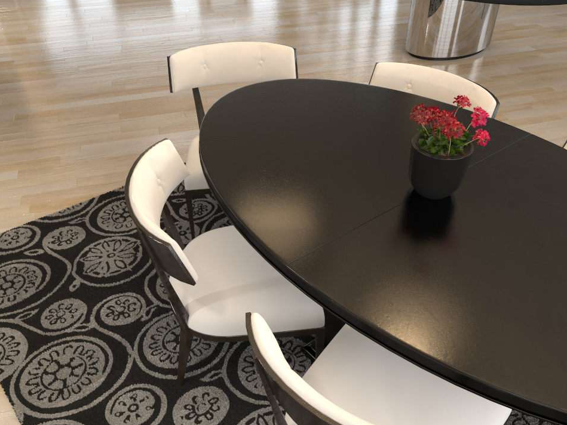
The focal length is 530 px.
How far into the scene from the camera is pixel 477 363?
1.18 metres

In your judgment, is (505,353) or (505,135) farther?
(505,135)

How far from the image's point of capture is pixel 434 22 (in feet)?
14.8

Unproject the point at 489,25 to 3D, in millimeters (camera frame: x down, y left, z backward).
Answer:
(-1592, -1765, -4716)

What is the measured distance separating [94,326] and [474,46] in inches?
157

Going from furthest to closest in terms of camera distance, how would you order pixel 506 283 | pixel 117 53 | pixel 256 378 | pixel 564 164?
pixel 117 53, pixel 256 378, pixel 564 164, pixel 506 283

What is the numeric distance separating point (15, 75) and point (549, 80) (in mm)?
4349

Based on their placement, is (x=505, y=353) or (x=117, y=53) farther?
(x=117, y=53)

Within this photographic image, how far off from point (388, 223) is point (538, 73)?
360 cm

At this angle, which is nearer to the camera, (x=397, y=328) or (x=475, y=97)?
(x=397, y=328)

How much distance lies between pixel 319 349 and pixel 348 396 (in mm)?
409

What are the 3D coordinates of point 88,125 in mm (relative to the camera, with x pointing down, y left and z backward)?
(-602, 1366, -3778)

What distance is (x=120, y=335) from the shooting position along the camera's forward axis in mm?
2206

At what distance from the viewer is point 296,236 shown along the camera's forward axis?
5.09 ft

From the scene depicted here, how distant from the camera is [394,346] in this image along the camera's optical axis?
125cm

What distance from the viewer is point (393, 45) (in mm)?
5015

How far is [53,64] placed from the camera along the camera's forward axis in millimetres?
4682

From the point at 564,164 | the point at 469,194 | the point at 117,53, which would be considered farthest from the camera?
the point at 117,53

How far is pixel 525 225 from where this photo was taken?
5.22 ft

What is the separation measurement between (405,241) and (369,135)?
0.64m

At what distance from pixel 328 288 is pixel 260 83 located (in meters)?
1.33

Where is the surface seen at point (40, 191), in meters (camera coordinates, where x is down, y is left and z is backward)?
(-0.12, 1.42, -3.12)

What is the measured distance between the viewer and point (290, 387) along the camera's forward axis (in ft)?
3.59
